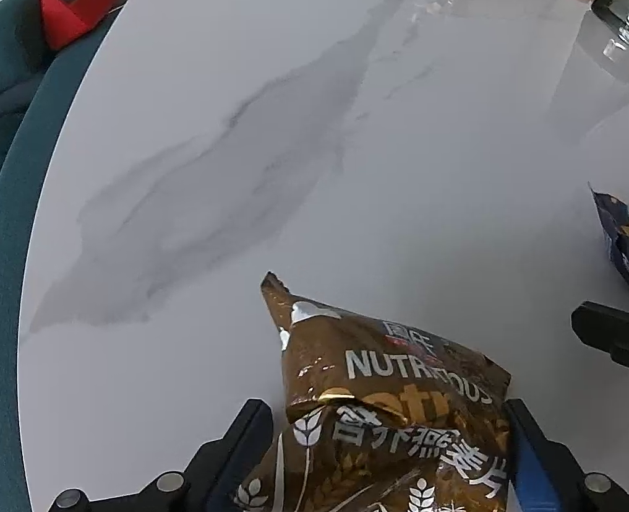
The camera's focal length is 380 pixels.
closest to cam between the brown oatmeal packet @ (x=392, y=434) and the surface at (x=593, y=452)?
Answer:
The brown oatmeal packet @ (x=392, y=434)
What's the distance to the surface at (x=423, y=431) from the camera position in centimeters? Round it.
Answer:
8 cm
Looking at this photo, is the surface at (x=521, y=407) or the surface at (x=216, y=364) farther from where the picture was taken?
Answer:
The surface at (x=216, y=364)
